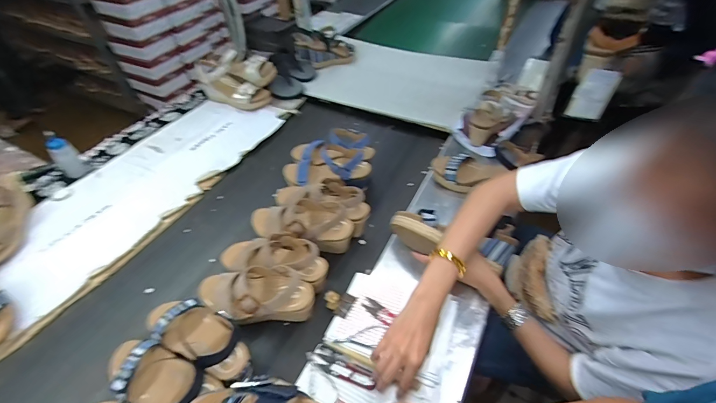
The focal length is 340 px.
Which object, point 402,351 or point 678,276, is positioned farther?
point 402,351

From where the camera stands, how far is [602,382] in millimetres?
516

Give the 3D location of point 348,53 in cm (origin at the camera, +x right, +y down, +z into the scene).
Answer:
(-4.0, -62.4, 143.1)

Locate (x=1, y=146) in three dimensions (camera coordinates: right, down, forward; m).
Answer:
(-1.247, -0.193, 1.188)

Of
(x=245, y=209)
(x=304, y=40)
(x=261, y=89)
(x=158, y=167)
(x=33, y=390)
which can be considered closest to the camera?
(x=33, y=390)

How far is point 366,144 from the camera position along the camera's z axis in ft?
2.910

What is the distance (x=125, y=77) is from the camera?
2.301 m

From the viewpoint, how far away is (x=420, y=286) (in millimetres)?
537

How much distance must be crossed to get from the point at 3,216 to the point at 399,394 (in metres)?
0.957

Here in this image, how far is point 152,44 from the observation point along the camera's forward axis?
2.155 meters

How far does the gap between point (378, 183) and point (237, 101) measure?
578mm

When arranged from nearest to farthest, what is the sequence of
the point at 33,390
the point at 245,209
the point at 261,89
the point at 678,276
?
the point at 678,276 → the point at 33,390 → the point at 245,209 → the point at 261,89

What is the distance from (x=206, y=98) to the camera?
126.1 cm

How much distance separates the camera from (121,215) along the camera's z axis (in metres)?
0.873

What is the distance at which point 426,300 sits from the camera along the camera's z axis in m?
0.533

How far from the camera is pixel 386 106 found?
4.401 feet

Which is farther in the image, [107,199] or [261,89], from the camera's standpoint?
[261,89]

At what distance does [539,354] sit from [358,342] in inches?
12.78

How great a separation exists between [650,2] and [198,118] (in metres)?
1.215

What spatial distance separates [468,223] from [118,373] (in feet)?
2.136

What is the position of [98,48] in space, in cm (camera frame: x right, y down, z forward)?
(-167.2, -98.8, 219.3)

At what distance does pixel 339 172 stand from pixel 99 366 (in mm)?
598

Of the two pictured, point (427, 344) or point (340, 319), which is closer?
point (427, 344)
